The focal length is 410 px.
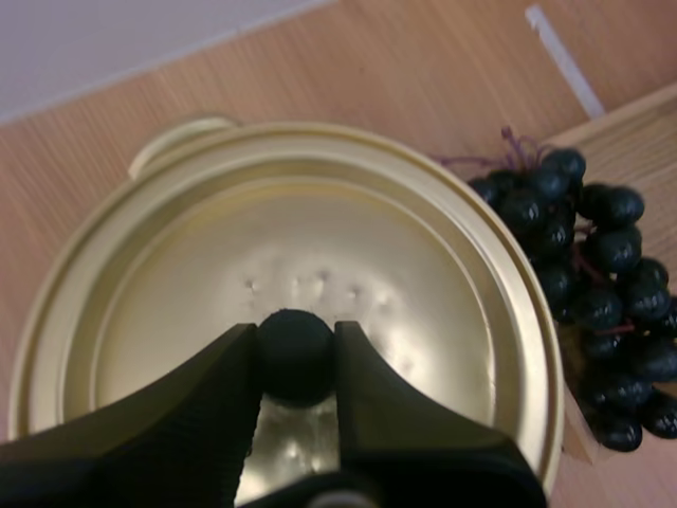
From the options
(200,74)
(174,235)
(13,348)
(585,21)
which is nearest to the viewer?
(174,235)

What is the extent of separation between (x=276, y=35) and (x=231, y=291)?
0.613 feet

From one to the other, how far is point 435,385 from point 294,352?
0.064 meters

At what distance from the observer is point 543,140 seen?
0.263 m

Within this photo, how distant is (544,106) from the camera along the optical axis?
268 millimetres

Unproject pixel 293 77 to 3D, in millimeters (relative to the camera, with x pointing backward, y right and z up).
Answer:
(-259, -33, 111)

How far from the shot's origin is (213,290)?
154mm

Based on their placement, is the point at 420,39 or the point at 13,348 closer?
the point at 13,348

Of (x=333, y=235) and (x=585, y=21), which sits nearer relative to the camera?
(x=333, y=235)

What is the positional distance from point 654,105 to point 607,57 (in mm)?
48

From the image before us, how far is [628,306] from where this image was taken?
184mm

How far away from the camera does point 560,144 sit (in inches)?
9.75

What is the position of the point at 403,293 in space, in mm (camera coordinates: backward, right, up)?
(-161, 22, -16)

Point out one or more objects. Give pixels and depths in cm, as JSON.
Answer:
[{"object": "lid", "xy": [318, 234], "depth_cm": 16.1}]

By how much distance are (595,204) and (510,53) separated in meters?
0.136

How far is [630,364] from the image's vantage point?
189 mm

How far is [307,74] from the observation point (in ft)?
0.853

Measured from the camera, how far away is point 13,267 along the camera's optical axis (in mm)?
220
